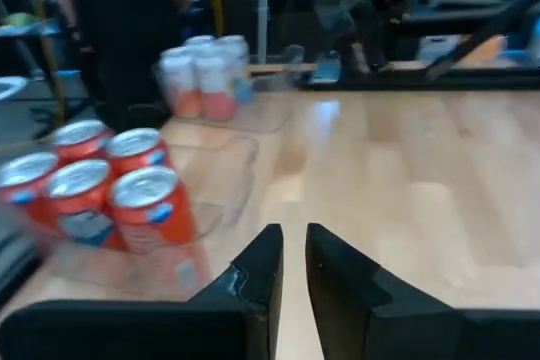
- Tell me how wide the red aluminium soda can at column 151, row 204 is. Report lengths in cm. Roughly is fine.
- 6 cm.
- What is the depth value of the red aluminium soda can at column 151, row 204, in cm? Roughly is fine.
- 26 cm.
